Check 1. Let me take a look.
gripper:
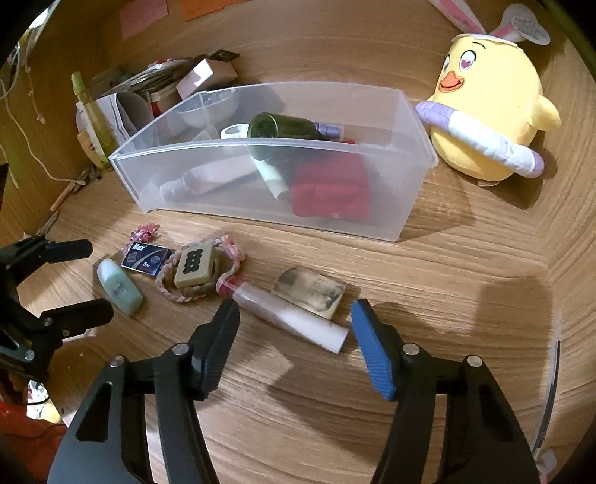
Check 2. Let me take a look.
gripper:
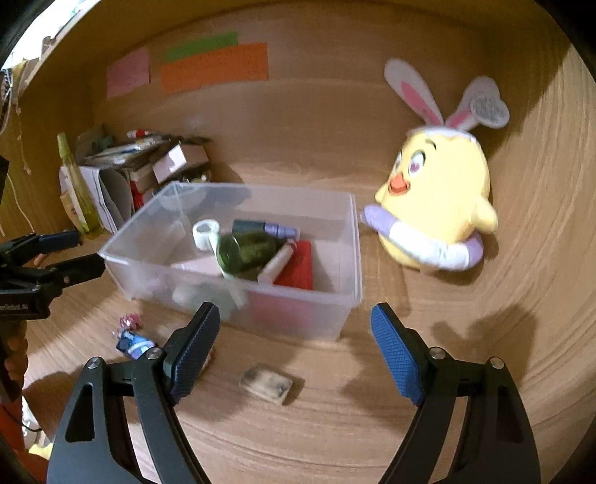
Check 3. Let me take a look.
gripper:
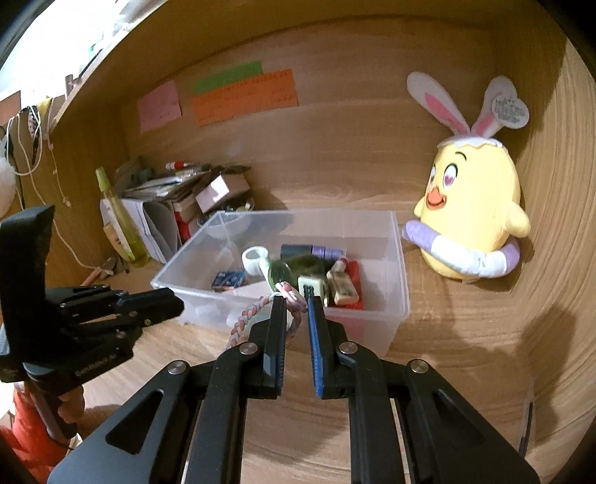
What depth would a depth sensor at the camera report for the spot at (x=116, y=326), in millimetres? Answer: 114 millimetres.
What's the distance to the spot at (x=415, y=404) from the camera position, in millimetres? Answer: 49 millimetres.
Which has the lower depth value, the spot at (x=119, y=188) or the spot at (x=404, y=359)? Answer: The spot at (x=404, y=359).
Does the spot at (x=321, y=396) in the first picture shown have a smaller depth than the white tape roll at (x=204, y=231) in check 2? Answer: Yes.
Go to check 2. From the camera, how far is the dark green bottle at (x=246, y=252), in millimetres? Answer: 215 millimetres.
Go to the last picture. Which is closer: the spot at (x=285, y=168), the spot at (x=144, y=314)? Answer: The spot at (x=144, y=314).
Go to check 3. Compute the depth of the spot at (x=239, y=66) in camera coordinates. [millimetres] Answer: 285 millimetres.
